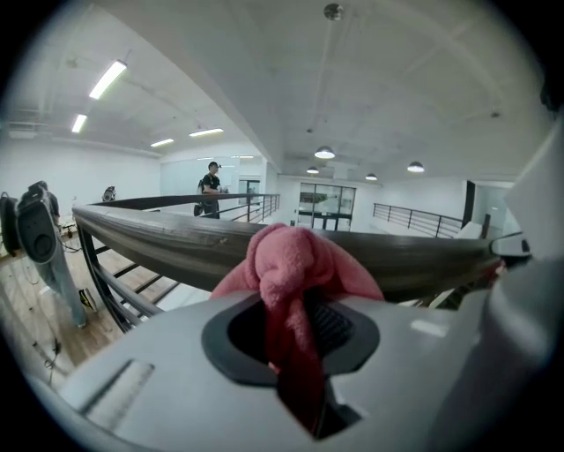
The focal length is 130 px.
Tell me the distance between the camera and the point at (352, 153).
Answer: 5.31 m
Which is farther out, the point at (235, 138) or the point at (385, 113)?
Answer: the point at (235, 138)
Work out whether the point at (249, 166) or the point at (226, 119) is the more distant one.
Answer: the point at (249, 166)
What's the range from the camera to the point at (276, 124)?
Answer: 3.51 m
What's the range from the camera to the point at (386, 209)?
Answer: 5.92 m
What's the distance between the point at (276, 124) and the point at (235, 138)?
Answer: 1.88 m
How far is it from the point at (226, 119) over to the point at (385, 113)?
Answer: 4.88 m
